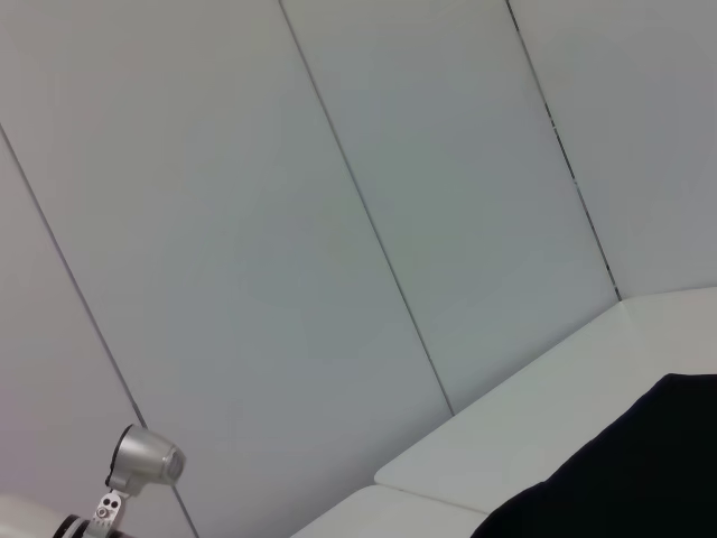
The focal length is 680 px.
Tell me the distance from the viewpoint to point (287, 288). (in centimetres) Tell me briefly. From the viewpoint of this photo, point (287, 288) is 90.4 cm away.
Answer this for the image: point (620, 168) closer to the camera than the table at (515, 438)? nope
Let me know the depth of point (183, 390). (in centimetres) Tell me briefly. The camera sees point (183, 390) at a depth of 83.6 cm.
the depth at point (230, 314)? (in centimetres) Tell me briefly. From where the picture was taken, point (230, 314) is about 86.7 cm away.
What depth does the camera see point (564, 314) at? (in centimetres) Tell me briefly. The estimated depth of point (564, 314) from the camera is 112.1 cm.
